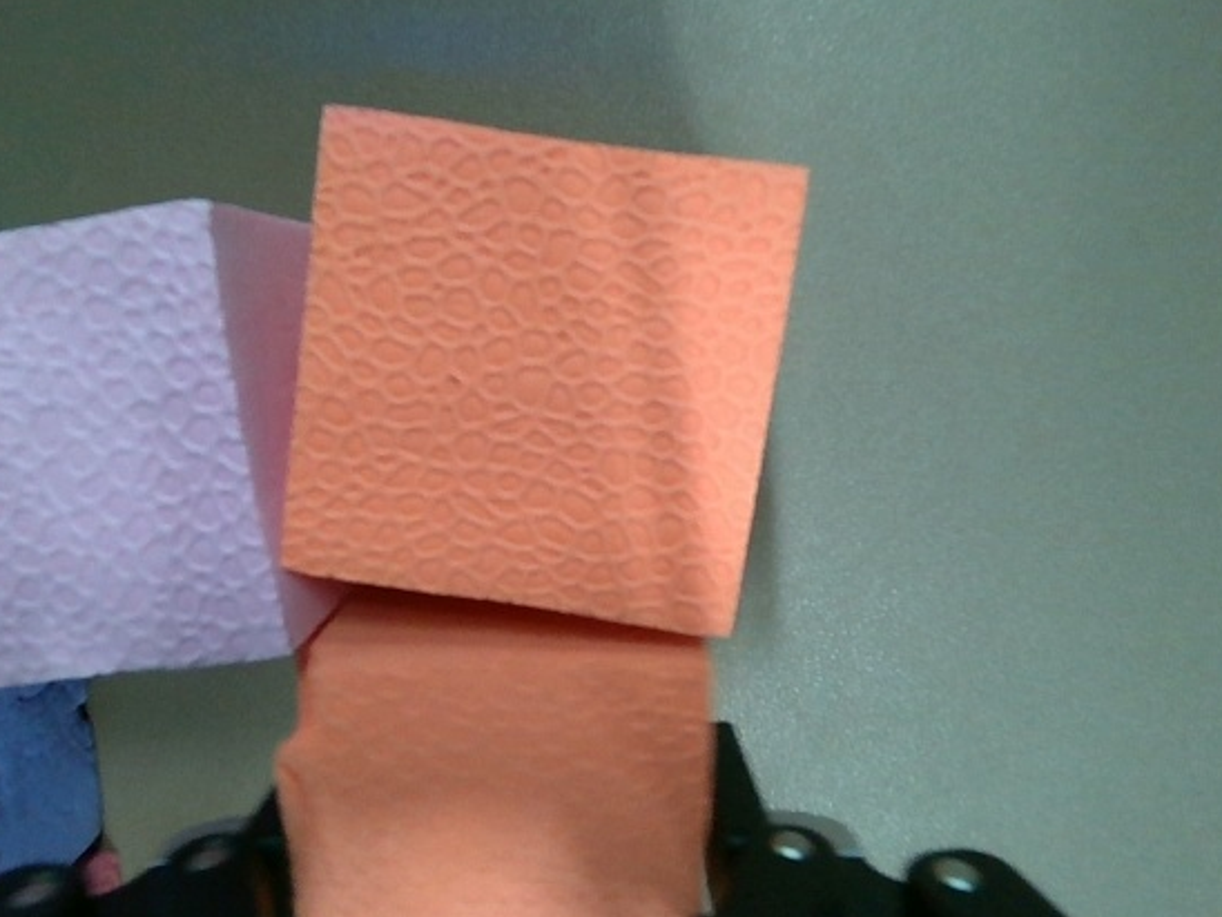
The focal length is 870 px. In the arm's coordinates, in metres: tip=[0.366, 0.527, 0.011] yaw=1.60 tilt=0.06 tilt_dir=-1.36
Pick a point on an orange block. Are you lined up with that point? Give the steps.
Orange block: at (498, 795)
Going straight down, the gripper lands at: (523, 755)
Gap right in the image ≈ 0.003 m
Gap up in the image ≈ 0.019 m (as if seen from straight overhead; perspective puts the point's pixel below the landing spot)
Image right, in the arm's axes = (cos(yaw), sin(yaw)) = (cos(1.60), sin(1.60)) = (-0.029, 1.000)
Image up, in the arm's axes = (-sin(yaw), cos(yaw)) = (-1.000, -0.029)
Move = gap right × image right + gap up × image up = 0.003 × (-0.029, 1.000) + 0.019 × (-1.000, -0.029) = (-0.019, 0.002) m
Goal = tip + move = (0.366, 0.527) + (-0.019, 0.002) = (0.347, 0.529) m
Distance to move = √((-0.019)² + 0.002²) = 0.019 m
Lined up (within 0.02 m)? 0.019 < 0.02, so yes
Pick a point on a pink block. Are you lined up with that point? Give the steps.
Pink block: at (63, 449)
Going straight down, the gripper lands at: (523, 755)
Gap right in the image ≈ -0.050 m
Gap up in the image ≈ 0.066 m
Image right, in the arm's axes = (cos(yaw), sin(yaw)) = (cos(1.60), sin(1.60)) = (-0.029, 1.000)
Image up, in the arm's axes = (-sin(yaw), cos(yaw)) = (-1.000, -0.029)
Move = gap right × image right + gap up × image up = -0.050 × (-0.029, 1.000) + 0.066 × (-1.000, -0.029) = (-0.065, -0.052) m
Goal = tip + move = (0.366, 0.527) + (-0.065, -0.052) = (0.301, 0.475) m
Distance to move = √((-0.065)² + (-0.052)²) = 0.083 m
Lined up (within 0.02 m)? 0.083 ≥ 0.02, so no
